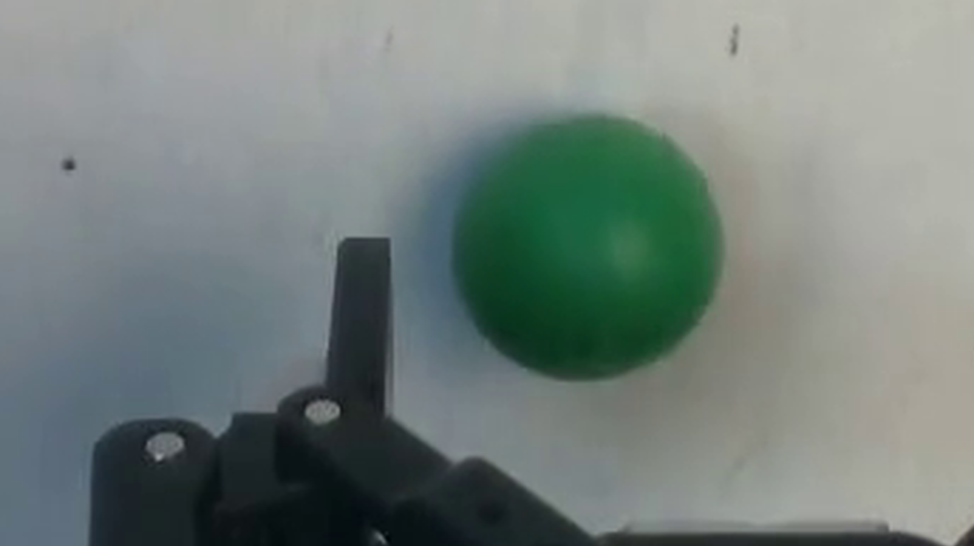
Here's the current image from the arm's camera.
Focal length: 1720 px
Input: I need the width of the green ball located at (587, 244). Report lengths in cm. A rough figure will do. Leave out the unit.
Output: 4
